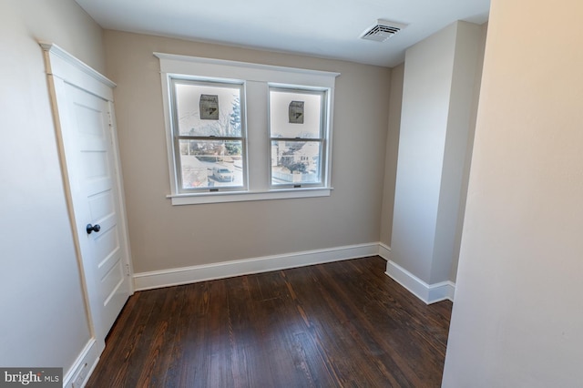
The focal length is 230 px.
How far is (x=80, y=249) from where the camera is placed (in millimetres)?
1556

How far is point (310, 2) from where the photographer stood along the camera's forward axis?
5.68 feet

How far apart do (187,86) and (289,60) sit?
1.16m

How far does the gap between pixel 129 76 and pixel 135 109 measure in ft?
1.01

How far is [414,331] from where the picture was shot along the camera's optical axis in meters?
2.00

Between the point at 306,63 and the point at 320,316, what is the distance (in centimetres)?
274

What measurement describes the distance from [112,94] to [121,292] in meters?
1.88

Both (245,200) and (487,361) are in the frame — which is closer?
(487,361)

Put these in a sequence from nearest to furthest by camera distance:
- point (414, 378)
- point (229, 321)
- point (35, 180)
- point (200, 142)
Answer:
point (35, 180) → point (414, 378) → point (229, 321) → point (200, 142)

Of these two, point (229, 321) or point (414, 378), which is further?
point (229, 321)

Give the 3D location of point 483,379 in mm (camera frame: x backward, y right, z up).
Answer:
(-879, 736, -712)

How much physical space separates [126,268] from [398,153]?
320 centimetres

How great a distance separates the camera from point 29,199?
1.19m

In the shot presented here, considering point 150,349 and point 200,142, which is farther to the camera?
point 200,142

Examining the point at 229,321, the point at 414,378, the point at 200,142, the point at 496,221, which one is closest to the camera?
the point at 496,221

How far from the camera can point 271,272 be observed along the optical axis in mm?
2908

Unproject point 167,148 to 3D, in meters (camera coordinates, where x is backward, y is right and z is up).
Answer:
(-2.39, -1.30, 0.48)

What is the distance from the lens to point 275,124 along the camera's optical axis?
2766 mm

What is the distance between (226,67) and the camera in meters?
2.42

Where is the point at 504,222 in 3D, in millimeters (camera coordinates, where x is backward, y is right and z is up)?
(-786, 730, -98)

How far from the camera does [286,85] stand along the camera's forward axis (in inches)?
105

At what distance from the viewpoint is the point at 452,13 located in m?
1.84

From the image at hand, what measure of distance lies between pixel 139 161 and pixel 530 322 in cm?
290
